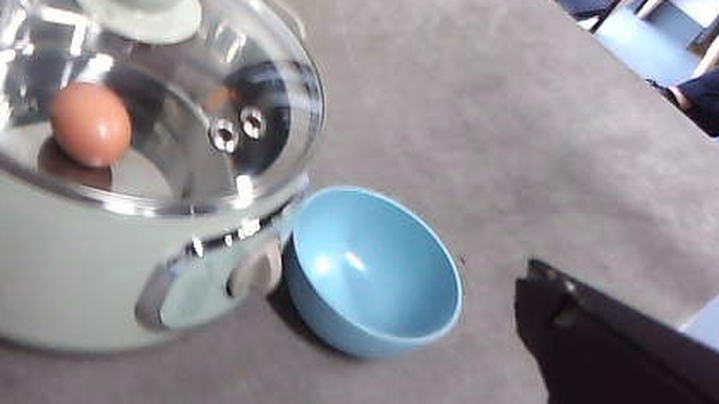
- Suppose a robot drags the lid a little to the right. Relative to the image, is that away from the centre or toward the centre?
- Toward the centre
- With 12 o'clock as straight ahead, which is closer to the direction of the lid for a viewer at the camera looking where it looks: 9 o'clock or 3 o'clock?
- 9 o'clock
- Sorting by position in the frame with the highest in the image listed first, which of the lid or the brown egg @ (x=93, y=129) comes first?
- The lid
